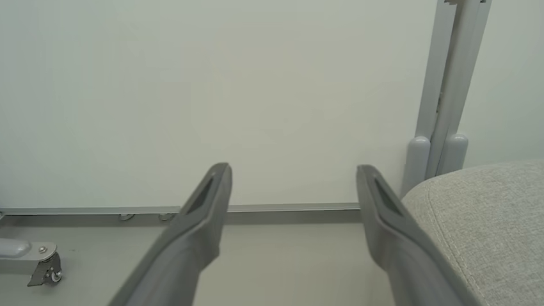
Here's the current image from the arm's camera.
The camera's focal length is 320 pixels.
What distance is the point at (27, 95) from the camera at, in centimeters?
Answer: 56.6 cm
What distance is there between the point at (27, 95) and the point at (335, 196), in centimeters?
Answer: 58.4 cm
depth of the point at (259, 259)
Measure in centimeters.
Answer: 58.9 cm
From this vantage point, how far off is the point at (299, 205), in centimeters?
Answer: 63.0 cm
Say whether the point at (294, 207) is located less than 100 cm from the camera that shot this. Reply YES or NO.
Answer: YES
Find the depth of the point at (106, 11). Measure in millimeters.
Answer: 488 mm
